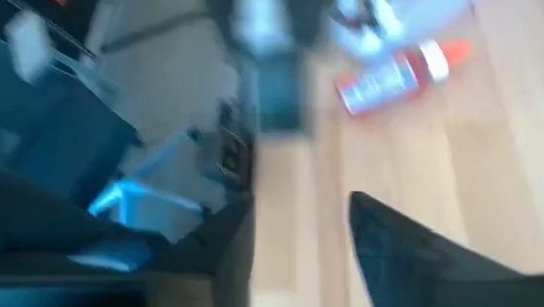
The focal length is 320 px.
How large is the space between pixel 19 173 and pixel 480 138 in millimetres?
1344

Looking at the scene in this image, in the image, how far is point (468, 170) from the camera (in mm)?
253

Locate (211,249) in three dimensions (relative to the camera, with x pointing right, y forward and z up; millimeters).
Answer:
(-13, 67, -20)

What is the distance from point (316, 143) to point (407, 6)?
0.549 feet

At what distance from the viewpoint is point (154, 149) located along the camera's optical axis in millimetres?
1621

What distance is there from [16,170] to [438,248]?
1.404 meters

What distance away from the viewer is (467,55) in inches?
11.26

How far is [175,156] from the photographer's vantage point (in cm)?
153.3

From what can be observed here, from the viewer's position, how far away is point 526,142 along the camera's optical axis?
0.795 ft

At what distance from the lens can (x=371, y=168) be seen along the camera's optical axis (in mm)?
290

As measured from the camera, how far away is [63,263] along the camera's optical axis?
2.658 ft

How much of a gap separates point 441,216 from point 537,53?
161mm

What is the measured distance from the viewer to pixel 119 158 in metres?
1.035

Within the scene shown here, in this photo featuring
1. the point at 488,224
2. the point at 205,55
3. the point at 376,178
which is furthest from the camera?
the point at 205,55

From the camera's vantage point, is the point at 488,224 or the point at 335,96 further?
the point at 335,96

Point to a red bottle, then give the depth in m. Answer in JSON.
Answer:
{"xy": [395, 77], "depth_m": 0.278}

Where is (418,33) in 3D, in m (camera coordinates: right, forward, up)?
(0.146, 0.312, 0.118)

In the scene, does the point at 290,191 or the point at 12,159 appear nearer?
the point at 290,191
